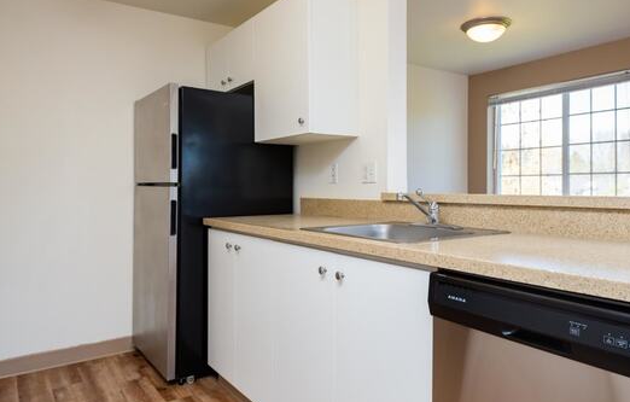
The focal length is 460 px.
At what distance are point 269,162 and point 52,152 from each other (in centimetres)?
124

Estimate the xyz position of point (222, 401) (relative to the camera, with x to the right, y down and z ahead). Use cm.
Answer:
(-43, 94, 221)

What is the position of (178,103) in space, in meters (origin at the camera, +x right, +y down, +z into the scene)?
(-0.68, -0.49, 2.33)

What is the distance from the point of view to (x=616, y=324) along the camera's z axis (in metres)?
0.78

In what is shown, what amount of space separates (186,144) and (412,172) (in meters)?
2.57

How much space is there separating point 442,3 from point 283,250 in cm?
206

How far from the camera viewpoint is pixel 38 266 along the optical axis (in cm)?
269

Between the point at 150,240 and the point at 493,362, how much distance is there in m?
2.07

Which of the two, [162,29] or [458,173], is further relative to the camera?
[458,173]

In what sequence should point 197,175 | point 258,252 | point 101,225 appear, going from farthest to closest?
point 101,225 > point 197,175 > point 258,252

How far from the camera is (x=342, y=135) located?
89.3 inches

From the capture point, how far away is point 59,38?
2725mm

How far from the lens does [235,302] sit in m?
2.14

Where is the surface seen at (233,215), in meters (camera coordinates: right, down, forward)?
(-0.44, 0.08, 2.51)

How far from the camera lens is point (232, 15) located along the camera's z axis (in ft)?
10.0

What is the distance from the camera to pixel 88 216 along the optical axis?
282cm

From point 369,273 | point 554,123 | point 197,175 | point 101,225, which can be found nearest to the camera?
point 369,273

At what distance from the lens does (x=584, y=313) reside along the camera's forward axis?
32.3 inches

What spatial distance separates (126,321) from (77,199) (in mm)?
801

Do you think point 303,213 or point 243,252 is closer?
point 243,252

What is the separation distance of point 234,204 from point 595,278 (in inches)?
76.7

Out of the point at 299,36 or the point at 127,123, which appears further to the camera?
the point at 127,123

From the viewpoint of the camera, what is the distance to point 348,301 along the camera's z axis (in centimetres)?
145
